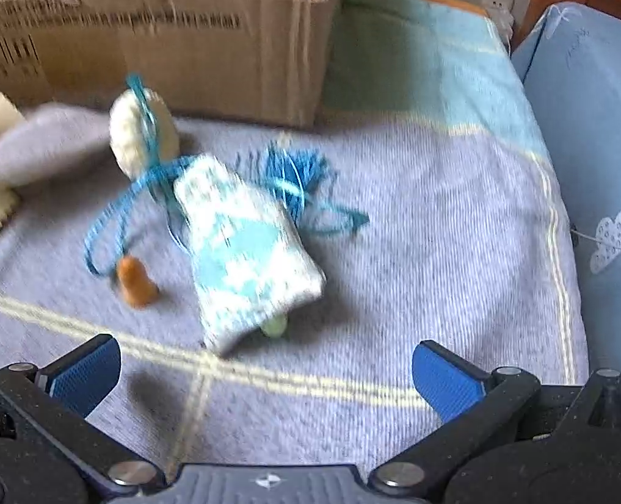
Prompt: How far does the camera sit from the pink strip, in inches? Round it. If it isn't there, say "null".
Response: null

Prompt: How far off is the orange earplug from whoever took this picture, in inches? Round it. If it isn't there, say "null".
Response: 6

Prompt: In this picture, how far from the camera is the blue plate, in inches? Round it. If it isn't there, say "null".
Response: null

